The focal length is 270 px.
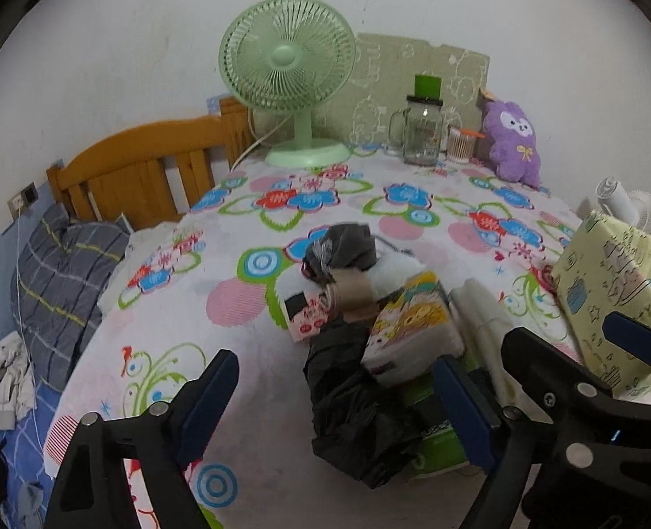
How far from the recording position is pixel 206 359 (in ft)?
0.59

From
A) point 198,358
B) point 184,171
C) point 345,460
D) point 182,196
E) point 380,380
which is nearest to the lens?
point 345,460

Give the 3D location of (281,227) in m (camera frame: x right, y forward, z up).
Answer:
(-0.051, 0.314, 0.043)

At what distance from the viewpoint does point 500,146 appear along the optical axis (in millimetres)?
453

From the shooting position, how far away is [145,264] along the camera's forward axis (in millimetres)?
272

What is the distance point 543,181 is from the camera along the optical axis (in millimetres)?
574

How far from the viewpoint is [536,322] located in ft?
0.62

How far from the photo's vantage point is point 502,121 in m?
0.44

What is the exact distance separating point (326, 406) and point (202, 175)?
697 mm

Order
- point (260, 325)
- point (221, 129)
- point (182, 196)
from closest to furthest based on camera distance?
point (260, 325) < point (221, 129) < point (182, 196)

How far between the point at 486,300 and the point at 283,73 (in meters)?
0.40

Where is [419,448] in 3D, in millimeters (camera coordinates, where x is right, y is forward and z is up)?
(43, 100, -85)

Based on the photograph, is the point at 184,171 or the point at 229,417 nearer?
the point at 229,417

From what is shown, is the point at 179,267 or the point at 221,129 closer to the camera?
the point at 179,267

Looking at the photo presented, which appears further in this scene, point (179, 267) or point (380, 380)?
point (179, 267)

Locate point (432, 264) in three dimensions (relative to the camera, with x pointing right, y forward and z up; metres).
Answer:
(0.105, 0.255, 0.000)

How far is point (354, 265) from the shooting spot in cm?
21.7

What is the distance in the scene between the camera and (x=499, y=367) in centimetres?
11.1

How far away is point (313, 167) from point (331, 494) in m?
0.47

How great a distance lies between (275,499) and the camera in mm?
106

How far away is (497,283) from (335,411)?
203 millimetres

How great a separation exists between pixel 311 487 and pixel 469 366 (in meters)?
0.11
